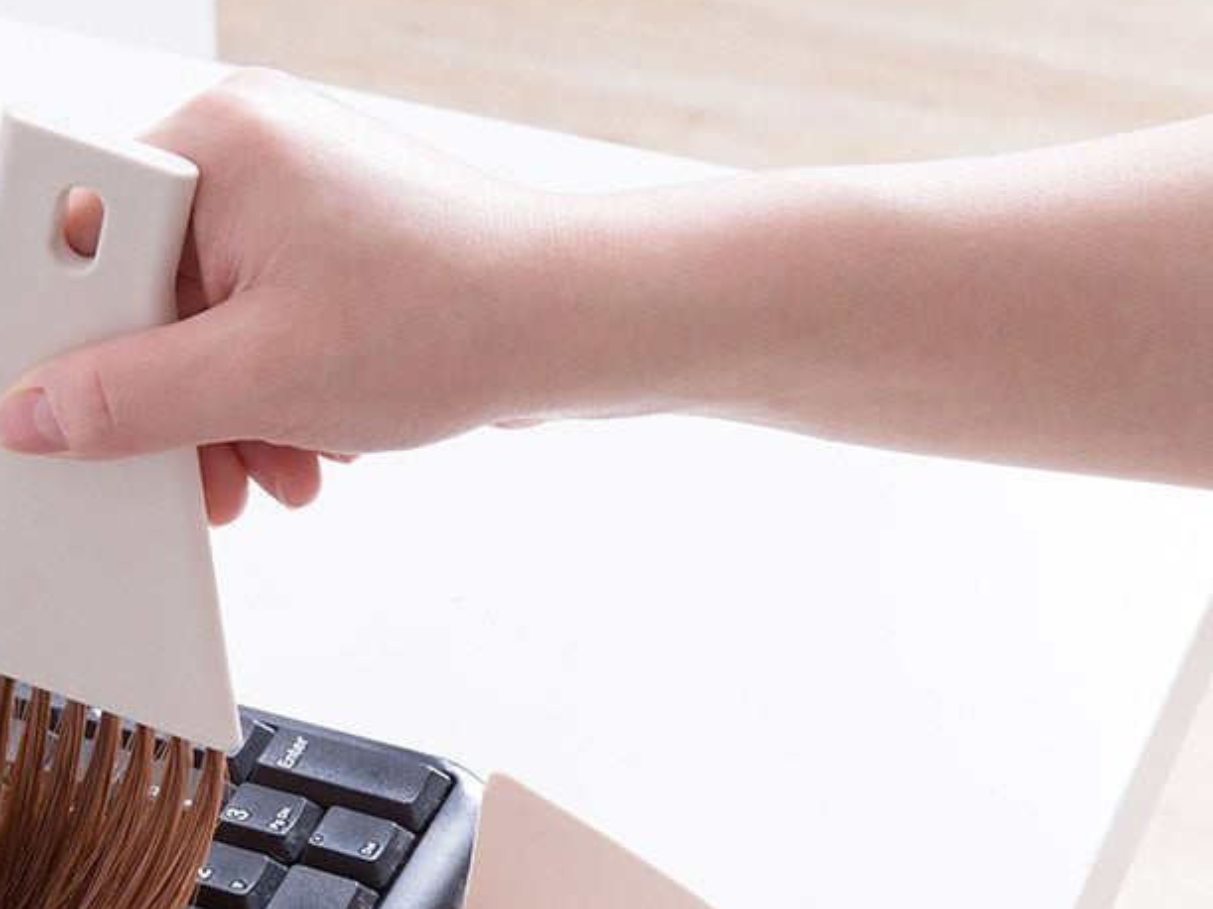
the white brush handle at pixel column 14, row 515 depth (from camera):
65 centimeters
